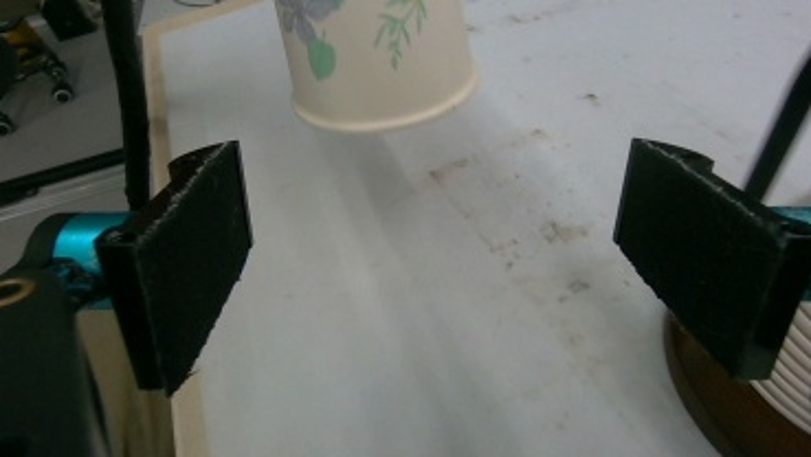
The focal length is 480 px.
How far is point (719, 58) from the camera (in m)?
0.317
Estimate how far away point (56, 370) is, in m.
0.051
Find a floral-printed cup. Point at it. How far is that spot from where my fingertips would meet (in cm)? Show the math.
Where the fingertips would meet: pixel (432, 220), depth ≈ 11.2 cm
Floral-printed cup: pixel (370, 29), depth ≈ 14.3 cm
Forward = object depth - fingertip depth = 14.3 - 11.2 = 3.1 cm
Right of the fingertips ≈ -1.6 cm
Down from the fingertips ≈ -5.6 cm
Total distance = sqrt(forward^2 + right^2 + down^2) = sqrt(3.1^2 + (-1.6)^2 + (-5.6)^2) = 6.6 cm
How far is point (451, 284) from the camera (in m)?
0.216
